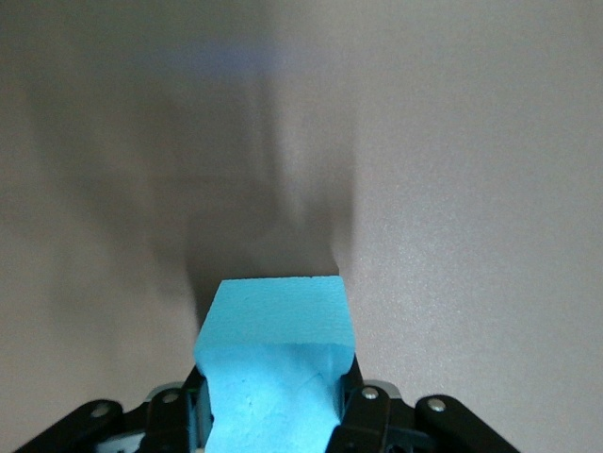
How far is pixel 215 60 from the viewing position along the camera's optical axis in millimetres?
165

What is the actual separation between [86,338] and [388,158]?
0.188m

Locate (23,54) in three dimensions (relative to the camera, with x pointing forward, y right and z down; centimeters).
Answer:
(16.7, -13.0, -8.0)

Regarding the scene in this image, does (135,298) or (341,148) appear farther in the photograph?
(135,298)

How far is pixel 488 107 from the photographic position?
0.164 m

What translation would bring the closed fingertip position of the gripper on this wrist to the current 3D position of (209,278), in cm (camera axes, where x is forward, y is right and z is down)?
(2.5, -3.8, -3.3)

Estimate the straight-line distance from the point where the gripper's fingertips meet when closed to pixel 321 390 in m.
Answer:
0.041

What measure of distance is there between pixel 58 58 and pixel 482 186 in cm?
20.7

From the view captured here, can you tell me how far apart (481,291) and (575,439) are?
4.19 inches

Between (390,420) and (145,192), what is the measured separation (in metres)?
0.147

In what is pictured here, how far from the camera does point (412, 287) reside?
185mm

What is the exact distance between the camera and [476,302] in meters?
0.186

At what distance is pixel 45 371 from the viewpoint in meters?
0.206

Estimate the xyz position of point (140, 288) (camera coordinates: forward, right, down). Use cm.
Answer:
(19.2, -8.6, 3.2)

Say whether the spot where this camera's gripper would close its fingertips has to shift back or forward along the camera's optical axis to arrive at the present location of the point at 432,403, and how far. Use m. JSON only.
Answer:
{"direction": "back", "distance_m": 0.057}

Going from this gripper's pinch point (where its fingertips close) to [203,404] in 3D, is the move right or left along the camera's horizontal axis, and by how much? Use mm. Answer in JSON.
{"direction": "left", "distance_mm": 24}

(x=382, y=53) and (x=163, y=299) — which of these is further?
(x=163, y=299)

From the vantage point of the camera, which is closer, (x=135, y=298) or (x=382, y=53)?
(x=382, y=53)

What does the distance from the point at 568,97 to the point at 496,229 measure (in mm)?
66

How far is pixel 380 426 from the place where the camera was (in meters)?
0.096

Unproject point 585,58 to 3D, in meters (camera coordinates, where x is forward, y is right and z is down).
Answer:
(0.158, 0.123, -0.074)

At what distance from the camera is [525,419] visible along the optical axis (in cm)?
20.0

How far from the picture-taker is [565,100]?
6.38 inches

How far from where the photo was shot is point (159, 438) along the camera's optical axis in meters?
0.089

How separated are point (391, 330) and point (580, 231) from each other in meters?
0.104
